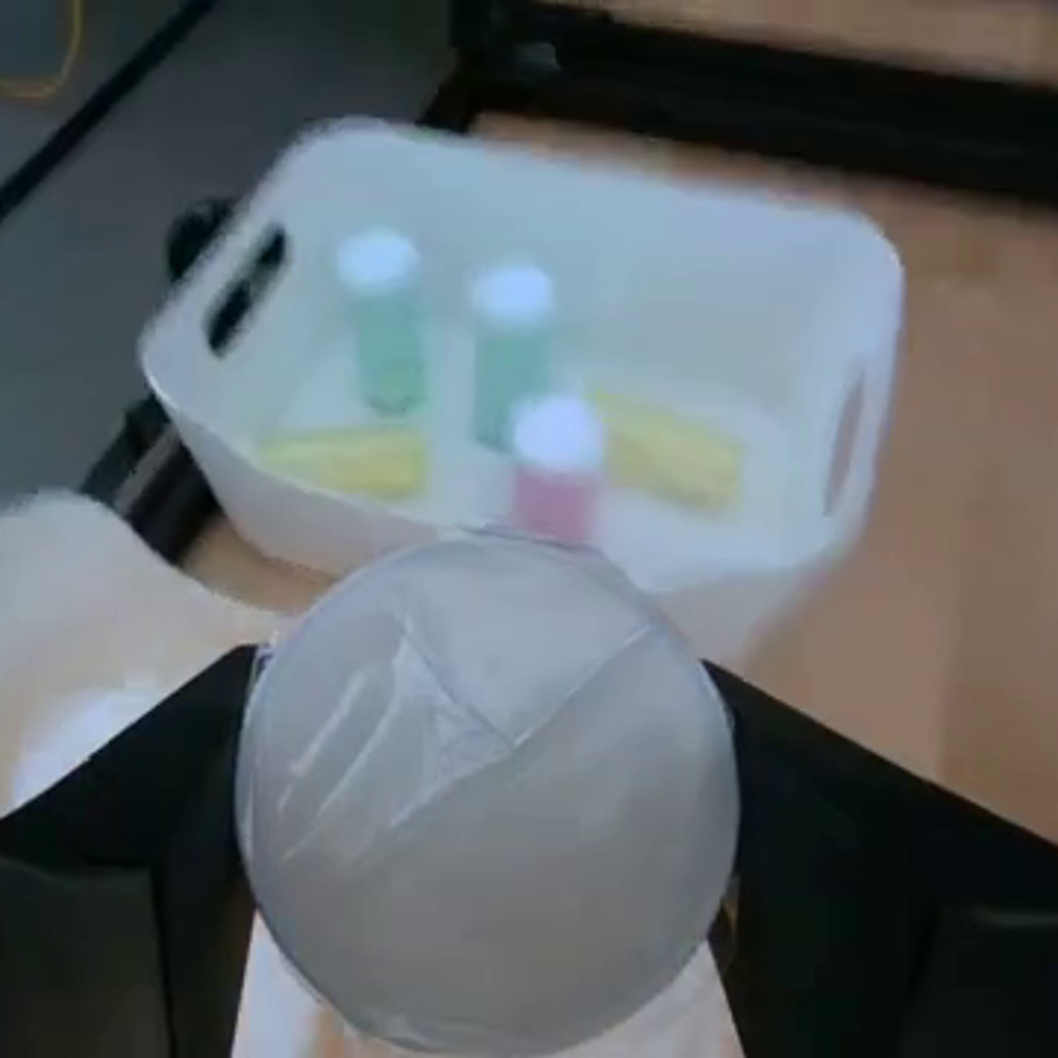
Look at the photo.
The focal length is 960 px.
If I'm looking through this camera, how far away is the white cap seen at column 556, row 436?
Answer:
26.2 cm
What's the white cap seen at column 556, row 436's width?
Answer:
2.6 cm
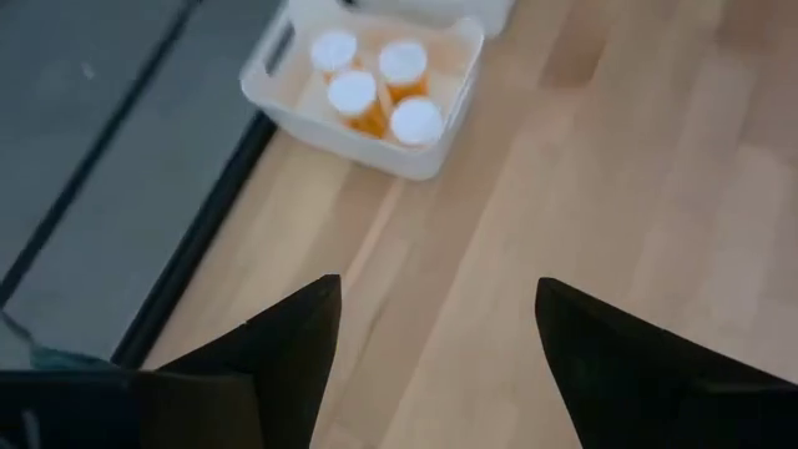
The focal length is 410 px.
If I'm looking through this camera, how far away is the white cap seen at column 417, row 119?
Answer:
33.1 cm
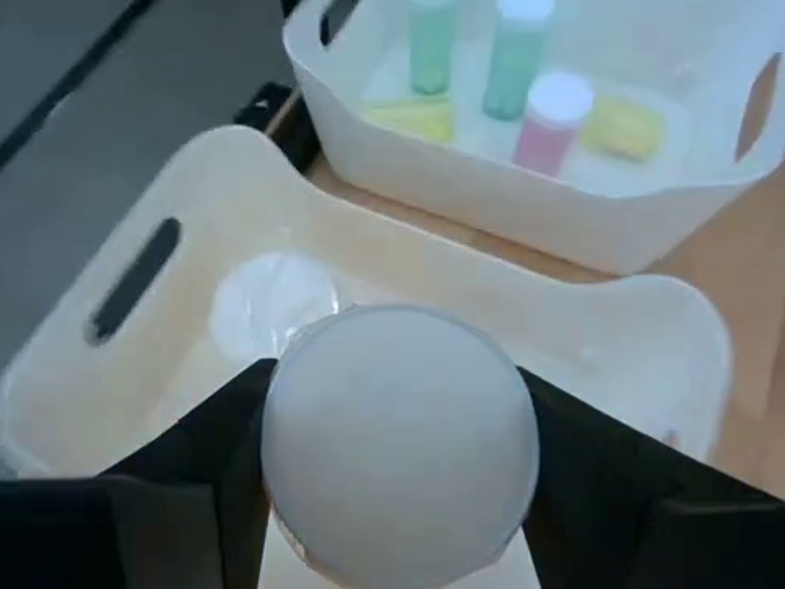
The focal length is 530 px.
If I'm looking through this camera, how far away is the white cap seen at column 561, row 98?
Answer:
21.4 cm
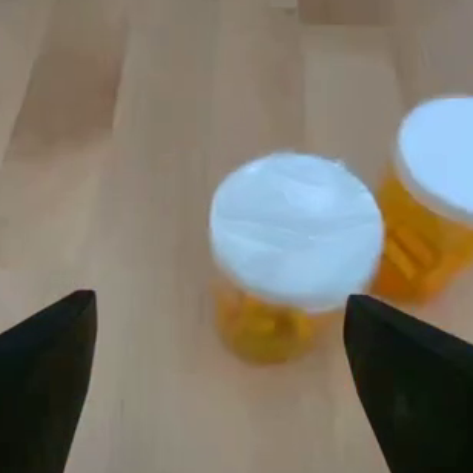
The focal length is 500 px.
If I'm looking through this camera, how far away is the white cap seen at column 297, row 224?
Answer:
12.2 cm
